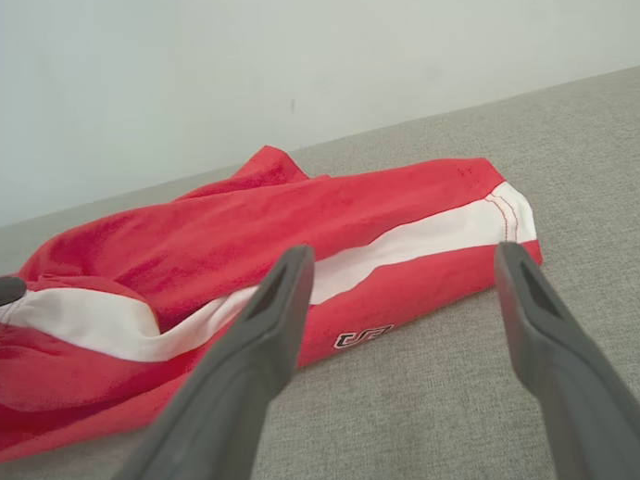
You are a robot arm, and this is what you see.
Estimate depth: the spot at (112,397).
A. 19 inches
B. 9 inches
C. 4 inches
B

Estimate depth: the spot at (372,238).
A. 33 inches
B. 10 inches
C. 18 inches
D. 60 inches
B

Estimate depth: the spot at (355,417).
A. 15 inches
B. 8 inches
B

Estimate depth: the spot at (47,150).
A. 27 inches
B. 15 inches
A

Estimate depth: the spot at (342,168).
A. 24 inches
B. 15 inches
B

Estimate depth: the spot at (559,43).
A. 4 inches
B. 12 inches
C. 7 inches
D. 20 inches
D

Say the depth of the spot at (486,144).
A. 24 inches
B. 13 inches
B

